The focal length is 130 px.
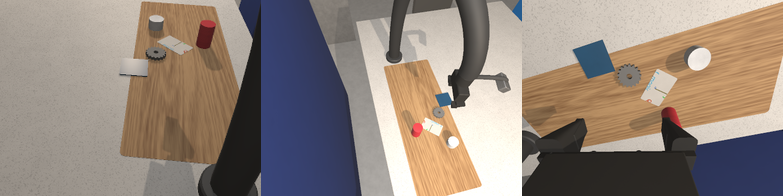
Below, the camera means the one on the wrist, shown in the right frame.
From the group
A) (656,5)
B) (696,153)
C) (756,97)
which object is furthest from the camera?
(696,153)

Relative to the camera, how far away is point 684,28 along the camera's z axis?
259 mm

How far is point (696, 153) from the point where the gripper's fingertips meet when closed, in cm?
61.4

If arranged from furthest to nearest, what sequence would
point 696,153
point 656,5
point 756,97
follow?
point 696,153 > point 756,97 > point 656,5

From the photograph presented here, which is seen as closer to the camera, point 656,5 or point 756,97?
point 656,5

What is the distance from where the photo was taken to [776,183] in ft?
1.65

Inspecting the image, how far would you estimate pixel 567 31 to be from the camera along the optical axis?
0.797 ft

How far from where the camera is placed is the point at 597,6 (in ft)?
0.75

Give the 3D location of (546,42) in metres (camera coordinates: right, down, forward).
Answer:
(-0.218, -0.112, 0.249)

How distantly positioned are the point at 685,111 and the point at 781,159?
0.50 metres

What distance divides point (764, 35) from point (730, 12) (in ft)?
0.28

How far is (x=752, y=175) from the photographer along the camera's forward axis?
1.767 ft

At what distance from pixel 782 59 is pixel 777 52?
0.076ft

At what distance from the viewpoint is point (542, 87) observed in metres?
0.30

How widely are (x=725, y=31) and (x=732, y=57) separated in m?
0.06

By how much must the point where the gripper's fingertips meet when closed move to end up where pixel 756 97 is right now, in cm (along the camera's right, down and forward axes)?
(28.5, -3.0, 20.6)

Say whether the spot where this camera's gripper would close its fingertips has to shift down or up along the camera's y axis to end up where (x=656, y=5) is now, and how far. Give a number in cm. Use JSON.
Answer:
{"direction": "up", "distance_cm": 19.4}

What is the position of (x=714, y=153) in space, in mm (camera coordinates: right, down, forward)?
(279, 258, 639)

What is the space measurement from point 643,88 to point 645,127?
4.96 inches

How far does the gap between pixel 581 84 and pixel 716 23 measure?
0.31m

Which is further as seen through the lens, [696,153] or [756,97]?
[696,153]

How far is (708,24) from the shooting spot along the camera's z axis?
0.26m

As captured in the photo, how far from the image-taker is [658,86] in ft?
1.04

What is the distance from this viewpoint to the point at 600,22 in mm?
241

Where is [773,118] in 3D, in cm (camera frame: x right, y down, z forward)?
(32.1, 5.5, 39.0)
